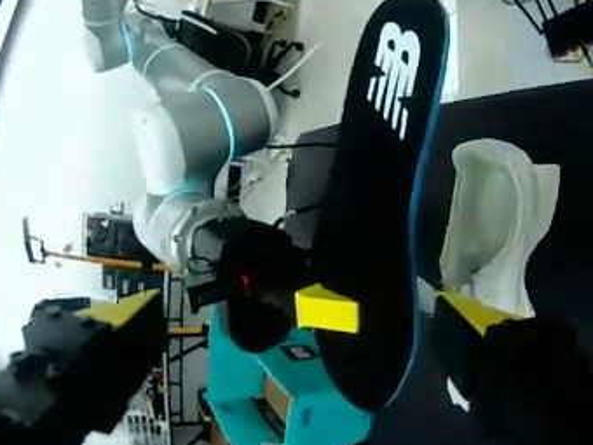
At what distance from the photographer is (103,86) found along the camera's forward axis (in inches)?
108.92

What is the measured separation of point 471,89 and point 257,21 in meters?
2.83

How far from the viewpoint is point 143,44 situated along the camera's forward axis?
0.56m

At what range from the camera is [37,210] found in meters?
2.66

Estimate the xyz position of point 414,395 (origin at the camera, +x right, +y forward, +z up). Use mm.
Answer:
(166, 468, -253)

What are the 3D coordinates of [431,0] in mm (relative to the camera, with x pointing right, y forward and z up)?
(68, 147, 106)

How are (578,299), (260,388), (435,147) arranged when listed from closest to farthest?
(578,299) < (435,147) < (260,388)

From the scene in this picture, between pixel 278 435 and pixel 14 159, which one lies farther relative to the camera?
pixel 14 159

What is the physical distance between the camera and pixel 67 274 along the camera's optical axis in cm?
285.0

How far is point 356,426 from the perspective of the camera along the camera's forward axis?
524 millimetres

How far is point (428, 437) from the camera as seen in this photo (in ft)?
1.42

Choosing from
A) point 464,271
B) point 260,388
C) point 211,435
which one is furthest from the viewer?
point 211,435

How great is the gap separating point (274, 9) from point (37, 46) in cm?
235.2

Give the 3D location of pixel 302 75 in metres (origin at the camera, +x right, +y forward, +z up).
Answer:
(0.047, 2.537, 1.066)

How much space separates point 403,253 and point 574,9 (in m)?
1.10

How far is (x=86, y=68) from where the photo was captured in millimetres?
2667

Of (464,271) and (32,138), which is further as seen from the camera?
(32,138)

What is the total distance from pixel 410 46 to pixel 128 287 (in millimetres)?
3042

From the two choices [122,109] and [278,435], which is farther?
[122,109]

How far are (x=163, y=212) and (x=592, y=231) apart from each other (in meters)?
0.45

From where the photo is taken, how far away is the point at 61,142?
267.5 cm

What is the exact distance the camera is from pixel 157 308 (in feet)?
0.31

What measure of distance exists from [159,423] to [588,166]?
4.00 m
